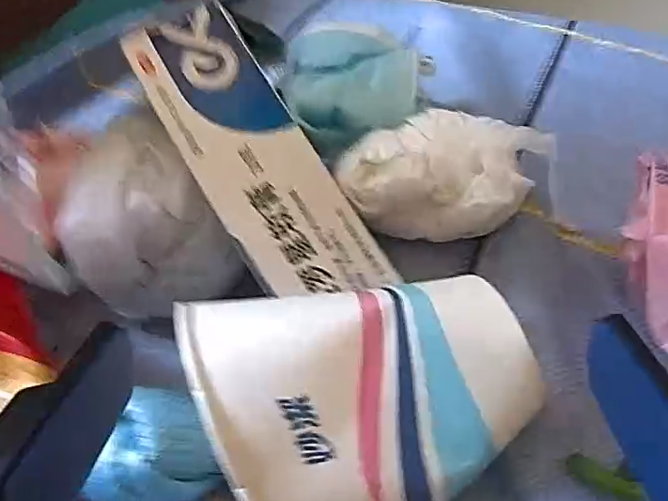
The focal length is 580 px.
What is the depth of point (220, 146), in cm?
18.7
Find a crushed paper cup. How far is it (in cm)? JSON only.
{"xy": [349, 414], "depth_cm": 13.9}
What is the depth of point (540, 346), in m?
0.19
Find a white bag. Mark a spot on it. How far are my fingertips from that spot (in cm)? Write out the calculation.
Where the fingertips would meet: at (370, 324), depth ≈ 12.9 cm
White bag: at (443, 176), depth ≈ 20.8 cm
Forward = object depth - fingertip depth = 20.8 - 12.9 = 7.9 cm
Right of the fingertips ≈ 2.7 cm
Down from the fingertips ≈ -3.2 cm
Distance = √(forward² + right² + down²) = √(7.9² + 2.7² + (-3.2)²) = 8.9 cm
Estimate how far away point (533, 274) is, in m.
0.21
